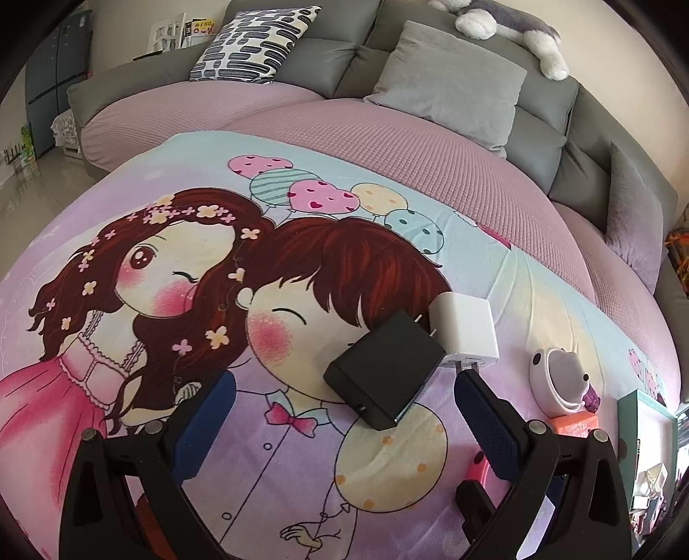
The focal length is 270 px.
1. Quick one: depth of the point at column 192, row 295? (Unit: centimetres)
13.9
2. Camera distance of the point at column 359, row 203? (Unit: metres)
0.228
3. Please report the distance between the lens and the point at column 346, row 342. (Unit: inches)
5.9
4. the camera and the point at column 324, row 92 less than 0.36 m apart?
no
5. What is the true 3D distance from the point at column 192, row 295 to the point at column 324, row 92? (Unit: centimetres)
89.4
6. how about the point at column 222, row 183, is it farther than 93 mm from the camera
yes
